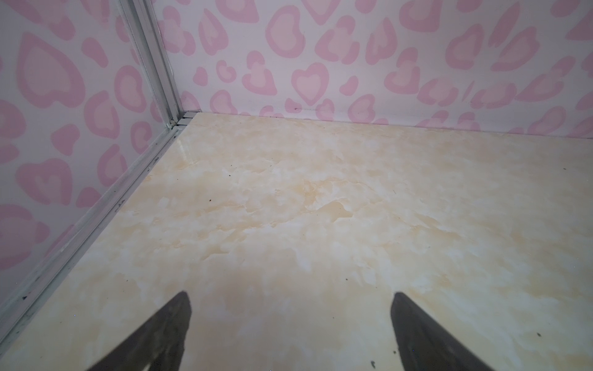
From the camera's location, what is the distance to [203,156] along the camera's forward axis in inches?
12.98

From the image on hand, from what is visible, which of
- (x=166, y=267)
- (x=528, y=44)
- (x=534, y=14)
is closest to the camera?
(x=166, y=267)

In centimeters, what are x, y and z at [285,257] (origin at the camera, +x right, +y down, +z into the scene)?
(-0.3, 7.0, 21.7)

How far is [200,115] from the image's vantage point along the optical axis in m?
0.422

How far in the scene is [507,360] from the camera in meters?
0.164

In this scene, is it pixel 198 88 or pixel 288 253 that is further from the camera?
pixel 198 88

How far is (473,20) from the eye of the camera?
1.099ft

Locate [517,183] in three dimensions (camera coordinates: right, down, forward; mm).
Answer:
(341, -3, 309)

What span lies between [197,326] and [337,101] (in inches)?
16.33

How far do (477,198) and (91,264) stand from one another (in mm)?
464

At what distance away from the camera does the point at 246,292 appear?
192mm

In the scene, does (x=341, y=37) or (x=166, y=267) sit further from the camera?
(x=341, y=37)

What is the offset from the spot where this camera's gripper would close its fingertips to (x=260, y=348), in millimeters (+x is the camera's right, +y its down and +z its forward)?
(-21, 69, 69)

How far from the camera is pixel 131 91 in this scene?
36.4cm

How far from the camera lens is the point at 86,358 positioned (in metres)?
0.156

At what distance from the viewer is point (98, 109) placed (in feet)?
1.013

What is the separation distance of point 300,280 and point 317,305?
0.025 m

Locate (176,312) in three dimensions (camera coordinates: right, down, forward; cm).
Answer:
(-4.5, 4.8, 8.4)

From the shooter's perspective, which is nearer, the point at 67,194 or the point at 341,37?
the point at 67,194

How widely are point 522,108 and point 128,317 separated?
0.692m

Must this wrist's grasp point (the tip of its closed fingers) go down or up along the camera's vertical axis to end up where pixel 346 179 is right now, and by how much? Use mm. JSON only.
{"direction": "up", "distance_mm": 59}

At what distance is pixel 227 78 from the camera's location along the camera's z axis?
41.8cm

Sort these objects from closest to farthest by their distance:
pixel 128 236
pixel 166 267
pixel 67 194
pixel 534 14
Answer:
1. pixel 166 267
2. pixel 128 236
3. pixel 67 194
4. pixel 534 14

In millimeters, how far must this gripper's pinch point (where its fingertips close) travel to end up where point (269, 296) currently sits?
107

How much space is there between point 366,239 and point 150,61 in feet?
1.500

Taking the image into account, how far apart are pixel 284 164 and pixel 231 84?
0.725ft

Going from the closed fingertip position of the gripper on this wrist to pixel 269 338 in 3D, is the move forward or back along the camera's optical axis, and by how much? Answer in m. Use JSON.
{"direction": "forward", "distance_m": 0.074}
